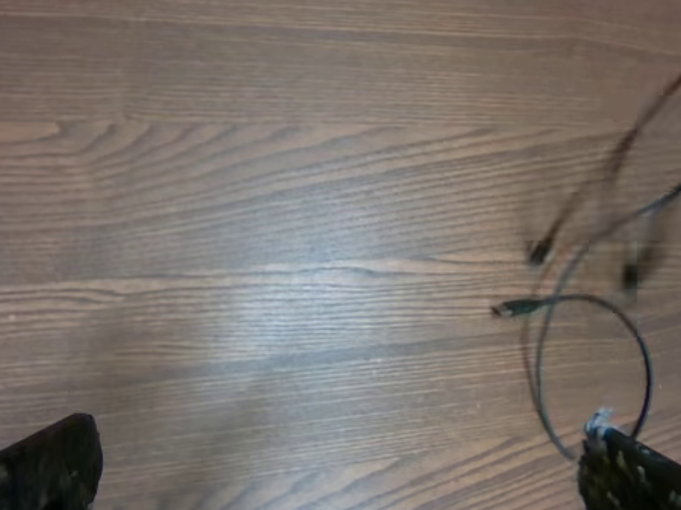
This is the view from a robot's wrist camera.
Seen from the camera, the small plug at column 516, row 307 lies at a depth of 0.446 m.
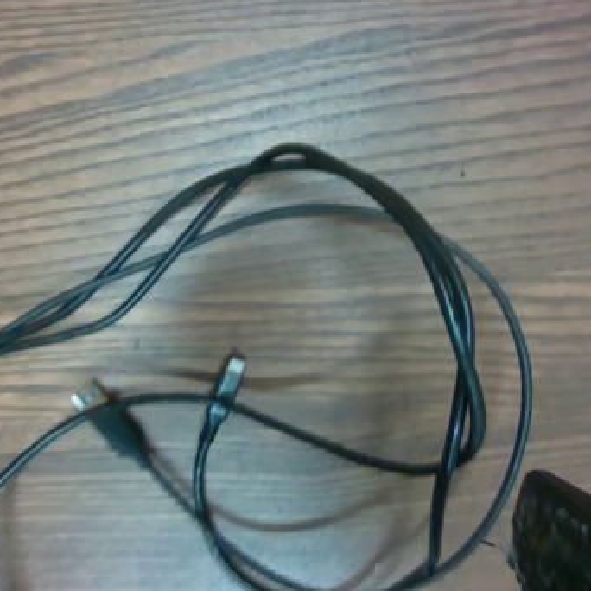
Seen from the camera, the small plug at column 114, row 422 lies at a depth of 0.271 m.
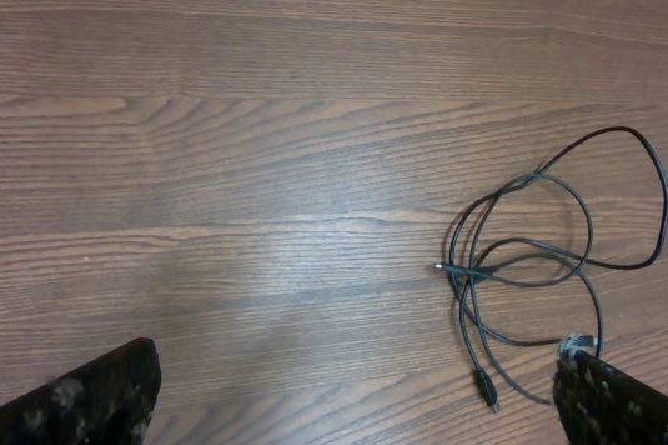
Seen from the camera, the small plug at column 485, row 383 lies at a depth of 0.411 m.
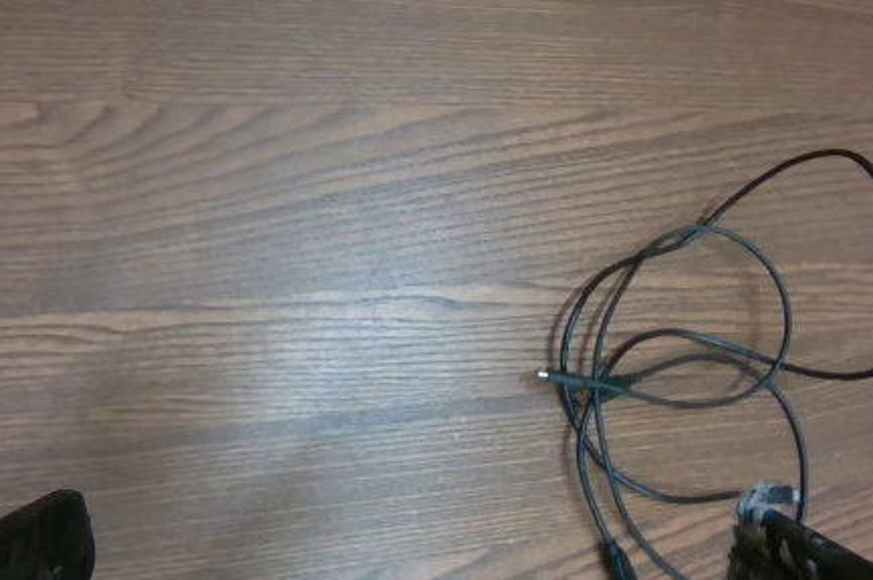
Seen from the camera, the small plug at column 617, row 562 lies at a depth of 0.410 m.
